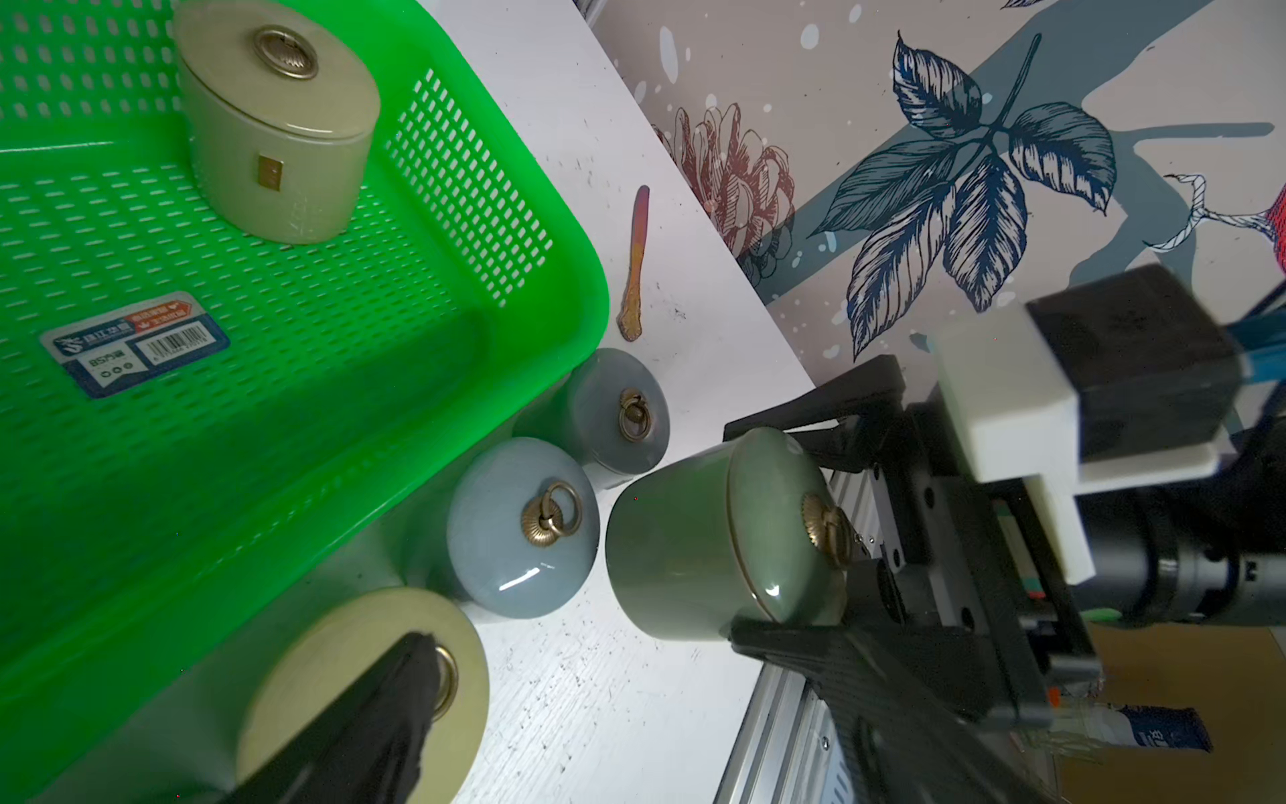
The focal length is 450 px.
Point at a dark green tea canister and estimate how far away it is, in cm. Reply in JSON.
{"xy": [695, 543], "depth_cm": 17.3}
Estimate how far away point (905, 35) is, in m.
0.512
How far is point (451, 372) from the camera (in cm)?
31.1
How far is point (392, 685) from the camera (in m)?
0.077
